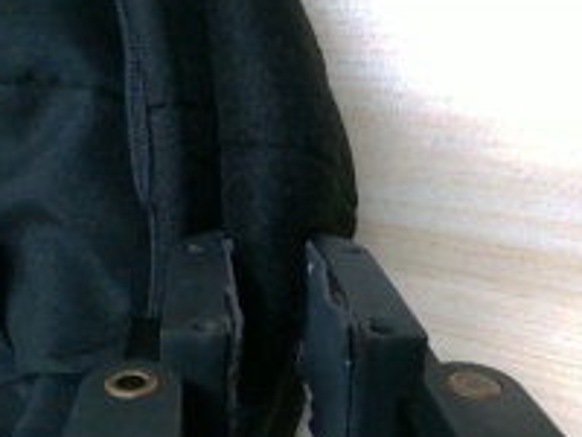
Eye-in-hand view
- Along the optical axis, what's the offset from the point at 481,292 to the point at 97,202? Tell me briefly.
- I'd say -30 millimetres.
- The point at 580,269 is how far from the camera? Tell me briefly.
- It's roughly 142 millimetres from the lens.
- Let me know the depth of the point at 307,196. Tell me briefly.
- It's roughly 110 millimetres from the lens.
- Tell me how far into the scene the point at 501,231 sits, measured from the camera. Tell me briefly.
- Approximately 147 millimetres.
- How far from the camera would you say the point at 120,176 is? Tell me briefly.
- The depth is 117 millimetres.
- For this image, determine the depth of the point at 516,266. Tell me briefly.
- The point at 516,266 sits about 146 millimetres away.
